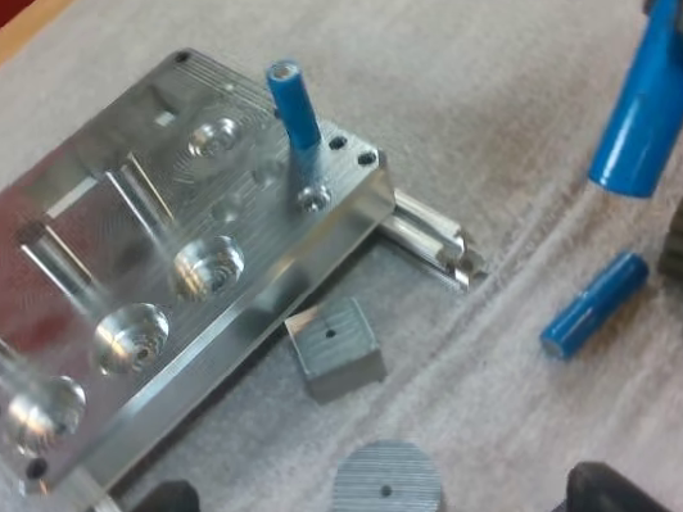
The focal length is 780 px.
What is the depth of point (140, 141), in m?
0.468
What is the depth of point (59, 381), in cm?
38.4
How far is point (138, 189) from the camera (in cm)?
40.8
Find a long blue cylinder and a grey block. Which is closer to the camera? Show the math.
Long blue cylinder: pixel (669, 67), depth ≈ 18.6 cm
Grey block: pixel (333, 338), depth ≈ 39.7 cm
Compare the depths: 18.6 < 39.7
Answer: long blue cylinder
